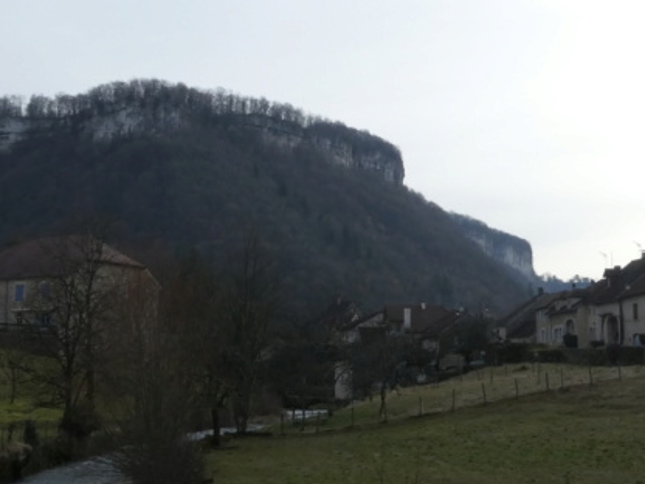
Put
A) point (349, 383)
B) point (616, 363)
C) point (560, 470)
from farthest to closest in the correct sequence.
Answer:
1. point (349, 383)
2. point (616, 363)
3. point (560, 470)

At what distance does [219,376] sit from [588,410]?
16.0m

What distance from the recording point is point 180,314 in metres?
49.5

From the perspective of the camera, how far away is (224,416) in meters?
56.1

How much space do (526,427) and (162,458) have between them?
55.8ft

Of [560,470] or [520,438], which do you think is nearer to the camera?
[560,470]

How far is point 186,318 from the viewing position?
4706 centimetres

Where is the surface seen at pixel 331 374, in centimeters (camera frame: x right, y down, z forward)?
(63, 827, 6541)

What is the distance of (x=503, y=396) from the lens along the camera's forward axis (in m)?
48.7

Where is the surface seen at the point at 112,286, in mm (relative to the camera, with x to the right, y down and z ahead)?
(-10491, 2214, 54128)

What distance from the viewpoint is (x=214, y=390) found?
45463 millimetres

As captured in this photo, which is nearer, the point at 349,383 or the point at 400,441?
the point at 400,441

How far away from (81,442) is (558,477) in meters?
25.1

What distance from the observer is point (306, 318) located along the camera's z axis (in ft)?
237

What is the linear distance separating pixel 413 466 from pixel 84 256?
24713 mm

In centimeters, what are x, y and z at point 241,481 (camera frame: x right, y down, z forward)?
(-239, 721, 3195)

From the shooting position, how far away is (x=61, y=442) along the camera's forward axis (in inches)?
1753

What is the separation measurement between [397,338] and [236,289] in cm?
2037

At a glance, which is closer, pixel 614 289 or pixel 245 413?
pixel 245 413

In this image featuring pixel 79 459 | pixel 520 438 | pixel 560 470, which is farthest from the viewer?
pixel 79 459

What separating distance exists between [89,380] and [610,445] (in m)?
25.6

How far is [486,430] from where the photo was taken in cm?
4002

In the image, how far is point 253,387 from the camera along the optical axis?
4801 centimetres
